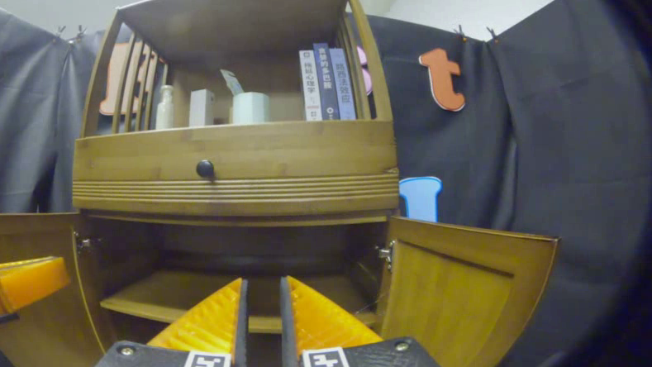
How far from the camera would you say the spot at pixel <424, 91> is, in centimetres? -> Roughly 82.6 cm from the viewpoint.
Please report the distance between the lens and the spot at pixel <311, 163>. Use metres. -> Somewhere near 0.336 m.
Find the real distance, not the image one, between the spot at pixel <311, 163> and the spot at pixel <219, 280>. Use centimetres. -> It comes to 42.2 cm.
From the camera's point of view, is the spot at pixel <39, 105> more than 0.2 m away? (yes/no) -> Yes
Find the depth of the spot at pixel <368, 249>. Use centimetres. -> Depth: 47.4 cm.
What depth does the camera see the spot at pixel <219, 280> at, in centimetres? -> 55.0 cm or so.
